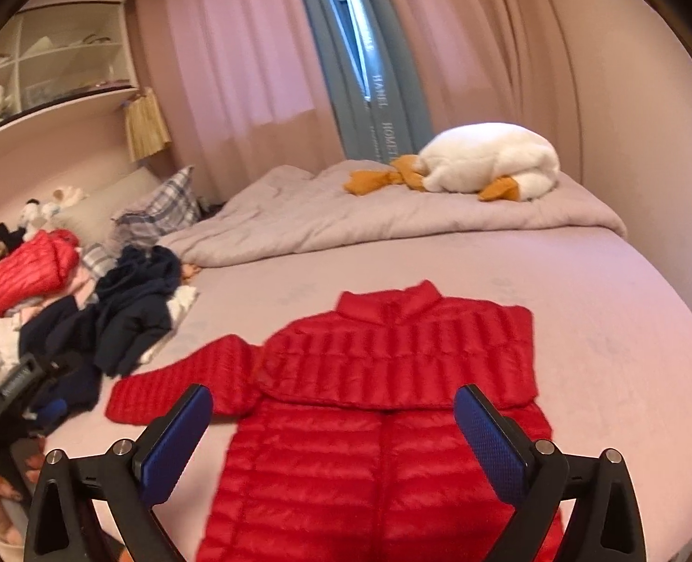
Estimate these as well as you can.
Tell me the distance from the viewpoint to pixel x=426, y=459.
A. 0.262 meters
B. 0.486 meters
A. 0.262 meters
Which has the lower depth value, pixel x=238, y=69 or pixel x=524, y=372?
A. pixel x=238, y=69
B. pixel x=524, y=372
B. pixel x=524, y=372
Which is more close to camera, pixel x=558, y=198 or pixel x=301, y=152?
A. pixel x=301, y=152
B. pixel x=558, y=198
B. pixel x=558, y=198
